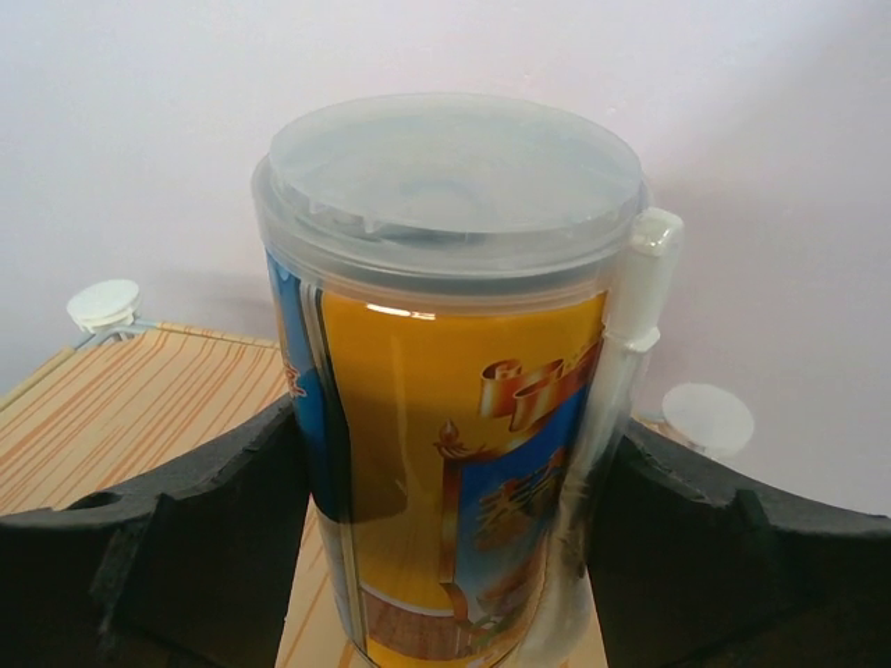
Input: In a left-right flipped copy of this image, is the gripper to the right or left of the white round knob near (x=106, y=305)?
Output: left
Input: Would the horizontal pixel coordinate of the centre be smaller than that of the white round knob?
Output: no
